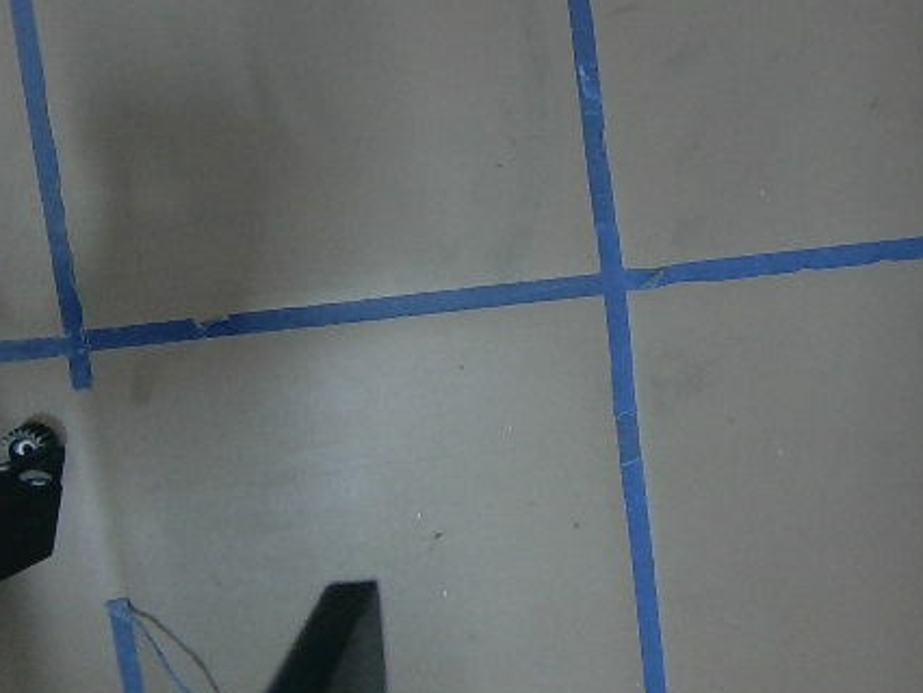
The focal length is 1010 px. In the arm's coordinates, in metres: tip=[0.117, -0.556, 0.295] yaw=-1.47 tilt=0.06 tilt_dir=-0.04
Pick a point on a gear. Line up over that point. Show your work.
Gear: pixel (31, 436)
Going straight down, the gripper lands at: (630, 332)
Offset right in the image ≈ -0.270 m
Offset up in the image ≈ -0.040 m
Image right, in the arm's axes = (cos(yaw), sin(yaw)) = (cos(-1.47), sin(-1.47)) = (0.101, -0.995)
Image up, in the arm's axes = (-sin(yaw), cos(yaw)) = (0.995, 0.101)
Move = offset right × image right + offset up × image up = -0.270 × (0.101, -0.995) + (-0.040) × (0.995, 0.101) = (-0.067, 0.265) m
Goal = tip + move = (0.117, -0.556) + (-0.067, 0.265) = (0.050, -0.291) m
Length of the move = √((-0.067)² + 0.265²) = 0.273 m
Lined up already (within 0.02 m)? 0.273 ≥ 0.02, so no
